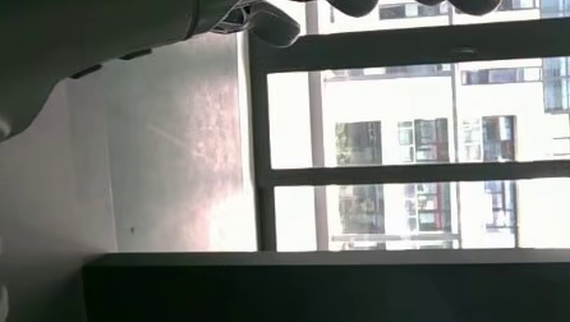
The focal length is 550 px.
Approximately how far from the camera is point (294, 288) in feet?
1.190

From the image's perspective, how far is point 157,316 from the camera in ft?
1.292

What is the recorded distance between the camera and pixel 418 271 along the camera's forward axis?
33.8cm

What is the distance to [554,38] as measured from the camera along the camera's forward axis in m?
1.722

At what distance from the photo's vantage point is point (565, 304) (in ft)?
1.024

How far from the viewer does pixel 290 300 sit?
14.33 inches
